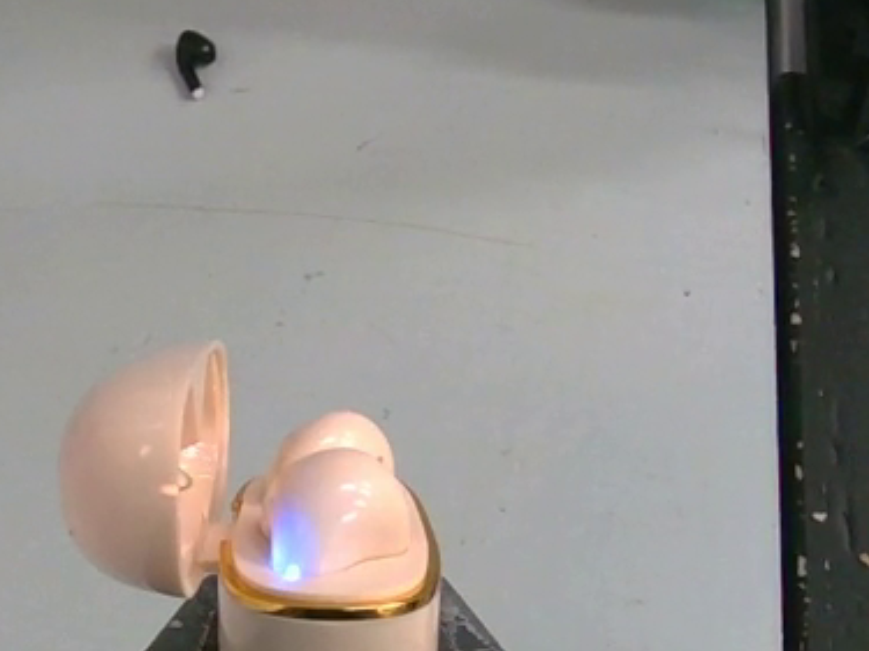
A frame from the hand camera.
Hey, which is nearer the camera, the black earbud at pixel (191, 47) or the lid?
(A) the black earbud
(B) the lid
B

What length does the lid have? Roughly is fine.
0.02m

What's the camera's distance to the cream-white earbud at pixel (320, 554)?
(A) 0.18m
(B) 0.34m
(C) 0.09m
(D) 0.65m
C

Can the hand, opened 0.04m, get around the lid?
(A) Yes
(B) No
A

